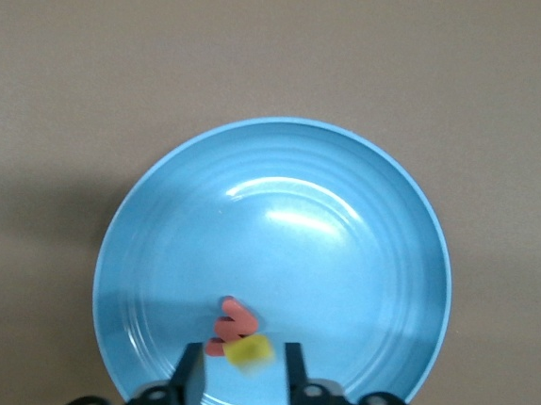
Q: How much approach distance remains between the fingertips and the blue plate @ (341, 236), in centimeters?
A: Around 5.9 centimeters forward.
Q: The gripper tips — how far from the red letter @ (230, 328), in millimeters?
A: Estimated at 47 millimeters.
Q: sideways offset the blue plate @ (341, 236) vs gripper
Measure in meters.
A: About 0.055 meters right.
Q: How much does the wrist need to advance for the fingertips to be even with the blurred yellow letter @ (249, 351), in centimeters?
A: Approx. 4.6 centimeters.
